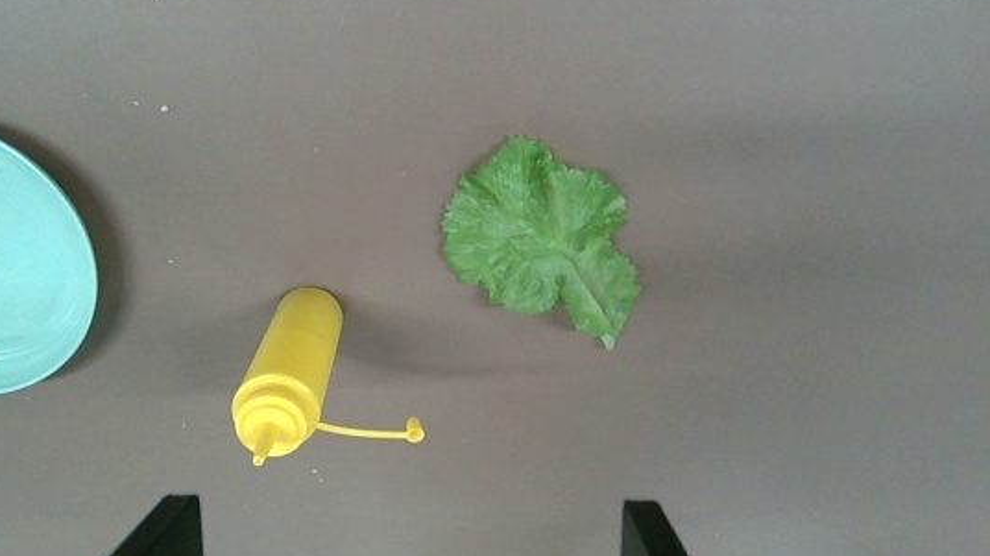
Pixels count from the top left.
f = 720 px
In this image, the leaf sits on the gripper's right.
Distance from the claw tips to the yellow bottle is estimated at 0.228 meters.
